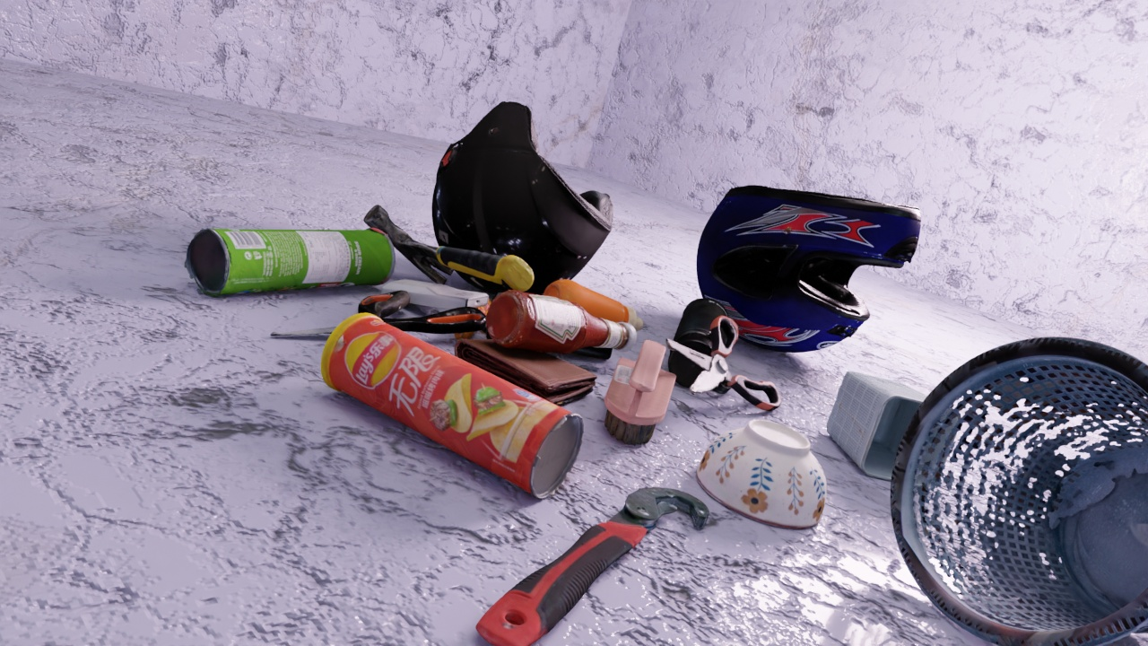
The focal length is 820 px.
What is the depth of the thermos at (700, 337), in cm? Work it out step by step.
Edge pixels: (705, 298), (689, 388)
Real size across the line of sight: about 11.9 cm
Size in the image = sqrt((705 - 689)^2 + (388 - 298)^2) = 91 px
Distance = focal length * real size / size in the image = 820 * 11.9 / 91 = 107.2 cm
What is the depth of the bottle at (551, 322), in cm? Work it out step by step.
Edge pixels: (485, 316), (635, 338)
Real size across the line of sight: about 16.3 cm
Size in the image = sqrt((635 - 485)^2 + (338 - 316)^2) = 152 px
Distance = focal length * real size / size in the image = 820 * 16.3 / 152 = 87.9 cm
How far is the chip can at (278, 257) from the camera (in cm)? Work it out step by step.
Edge pixels: (186, 261), (395, 261)
Real size across the line of sight: about 23.4 cm
Size in the image = 395 - 186 = 209 px
Distance = focal length * real size / size in the image = 820 * 23.4 / 209 = 91.8 cm
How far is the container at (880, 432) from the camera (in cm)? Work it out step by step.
Edge pixels: (903, 384), (865, 474)
Real size across the line of sight: about 10.6 cm
Size in the image = sqrt((903 - 865)^2 + (474 - 384)^2) = 98 px
Distance = focal length * real size / size in the image = 820 * 10.6 / 98 = 88.7 cm
